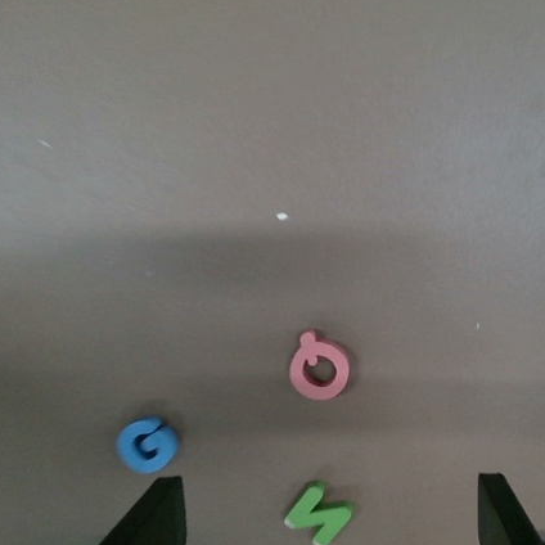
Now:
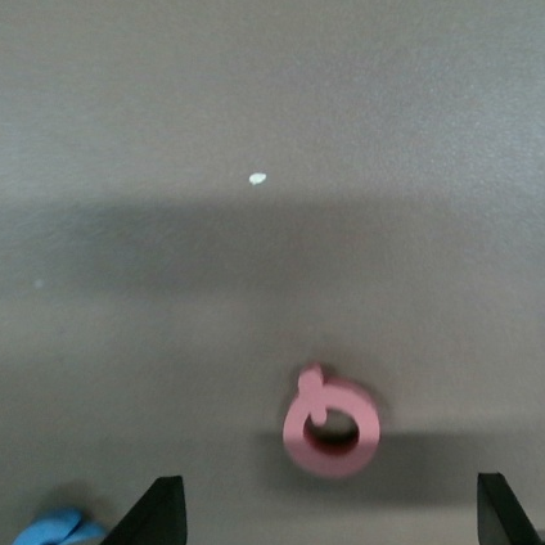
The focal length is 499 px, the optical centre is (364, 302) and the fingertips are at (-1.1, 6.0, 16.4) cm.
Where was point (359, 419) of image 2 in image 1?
[336, 364]
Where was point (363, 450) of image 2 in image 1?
[339, 383]
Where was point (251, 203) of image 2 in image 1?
[277, 231]
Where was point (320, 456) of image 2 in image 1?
[312, 386]
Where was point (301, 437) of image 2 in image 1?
[300, 373]
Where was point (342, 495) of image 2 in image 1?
[325, 414]
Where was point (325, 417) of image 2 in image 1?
[316, 361]
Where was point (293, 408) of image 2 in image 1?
[296, 355]
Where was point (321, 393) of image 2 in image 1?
[314, 347]
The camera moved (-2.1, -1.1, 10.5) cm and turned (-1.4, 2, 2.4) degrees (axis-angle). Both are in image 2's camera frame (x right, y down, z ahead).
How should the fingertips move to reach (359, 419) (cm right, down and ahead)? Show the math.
Match in image 1: (336, 364)
Lens distortion: small
With the camera's turn undone = (336, 364) rotated by (1.4, -2, -2.4) degrees = (321, 353)
Shift in y = 353 - 419 = -66 px
Pixels from centre = 353 - 302 = 51 px
Depth = (focal length * move down - pixels from centre * move ahead) / shift = (499 * (-1.1) - 51 * 10.5) / (-66) = (-548.9 - 535.5) / (-66) = -1084.4 / (-66) = 16.4 cm
Right of the camera = (x - centre x) * depth / focal length = (359 - 364) * 16.4 / 499 = -0.2 cm
Down from the camera = (y - centre y) * depth / focal length = (419 - 302) * 16.4 / 499 = 3.8 cm
Offset = (right, down, depth) - fingertips = (-0.2, 3.8, 16.4) - (-1.1, 6.0, 16.4) = (0.9, -2.2, 0.0) cm
Between the fingers? no
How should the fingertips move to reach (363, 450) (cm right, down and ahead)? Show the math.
Match in image 1: (339, 383)
Lens distortion: small
With the camera's turn undone = (339, 383) rotated by (1.4, -2, -2.4) degrees = (325, 372)
Shift in y = 372 - 450 = -78 px
Pixels from centre = 372 - 302 = 70 px
Depth = (focal length * move down - pixels from centre * move ahead) / shift = (499 * (-1.1) - 70 * 10.5) / (-78) = (-548.9 - 735) / (-78) = -1283.9 / (-78) = 16.5 cm
Right of the camera = (x - centre x) * depth / focal length = (363 - 364) * 16.5 / 499 = 0.0 cm
Down from the camera = (y - centre y) * depth / focal length = (450 - 302) * 16.5 / 499 = 4.9 cm
Offset = (right, down, depth) - fingertips = (0.0, 4.9, 16.5) - (-1.1, 6.0, 16.4) = (1.1, -1.1, 0.1) cm
Between the fingers? maybe
